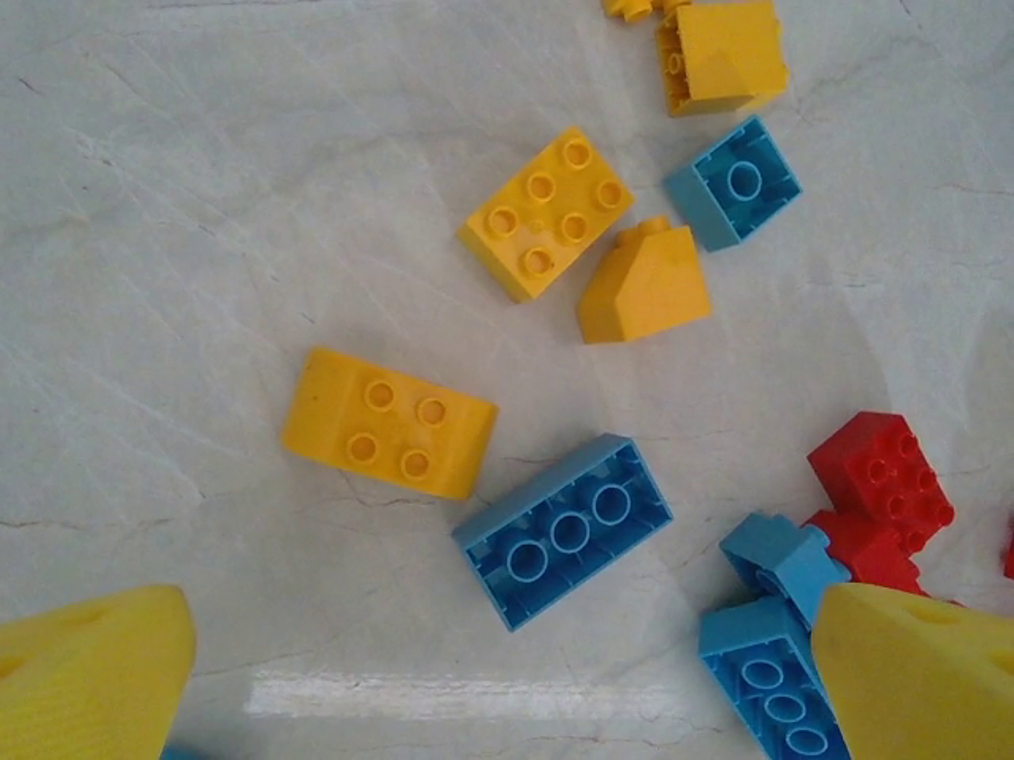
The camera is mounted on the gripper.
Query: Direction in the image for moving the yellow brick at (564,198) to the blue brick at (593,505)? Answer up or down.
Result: down
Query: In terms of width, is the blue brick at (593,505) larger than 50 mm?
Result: no
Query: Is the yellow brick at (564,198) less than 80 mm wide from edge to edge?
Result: yes
